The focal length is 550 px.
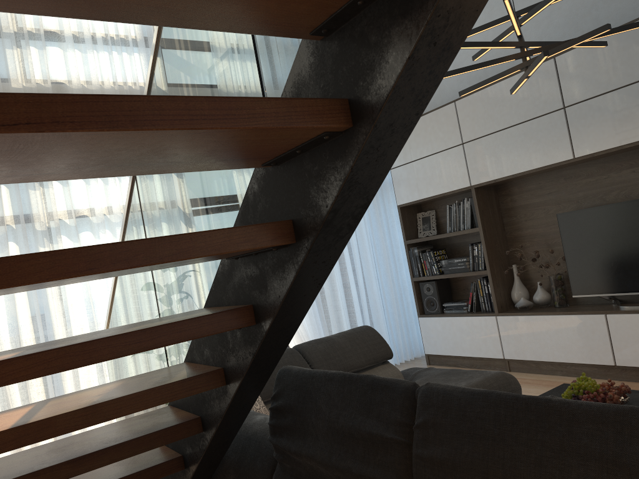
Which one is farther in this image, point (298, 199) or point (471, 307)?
point (471, 307)

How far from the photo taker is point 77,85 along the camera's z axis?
4482 millimetres

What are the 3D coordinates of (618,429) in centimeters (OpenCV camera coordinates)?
(46, 29, 85)

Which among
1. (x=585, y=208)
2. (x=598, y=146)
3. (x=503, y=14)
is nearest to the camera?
(x=598, y=146)

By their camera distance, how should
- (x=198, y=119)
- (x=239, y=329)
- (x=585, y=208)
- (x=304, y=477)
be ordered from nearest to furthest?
(x=198, y=119), (x=239, y=329), (x=304, y=477), (x=585, y=208)

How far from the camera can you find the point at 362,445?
1.32m

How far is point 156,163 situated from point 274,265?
0.39m

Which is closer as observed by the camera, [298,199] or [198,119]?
[198,119]

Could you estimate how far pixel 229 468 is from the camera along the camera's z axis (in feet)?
6.45

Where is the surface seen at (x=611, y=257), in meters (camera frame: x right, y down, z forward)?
(2.23, 0.14, 4.22)

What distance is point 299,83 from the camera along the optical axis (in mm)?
1078

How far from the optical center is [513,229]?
5061 mm

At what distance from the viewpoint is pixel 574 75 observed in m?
4.07

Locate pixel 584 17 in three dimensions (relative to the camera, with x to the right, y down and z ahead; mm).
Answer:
(2057, -1723, 4297)

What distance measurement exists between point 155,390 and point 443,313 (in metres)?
4.45

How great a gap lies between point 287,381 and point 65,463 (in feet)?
2.15

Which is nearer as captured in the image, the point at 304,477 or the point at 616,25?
the point at 304,477

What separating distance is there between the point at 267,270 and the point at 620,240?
372 centimetres

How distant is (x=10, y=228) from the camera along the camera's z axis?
165 inches

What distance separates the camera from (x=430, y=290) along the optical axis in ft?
18.5

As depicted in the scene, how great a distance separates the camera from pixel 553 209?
4.71 metres

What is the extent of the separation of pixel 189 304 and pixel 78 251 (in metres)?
0.95

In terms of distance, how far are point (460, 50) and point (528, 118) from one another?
1.26m
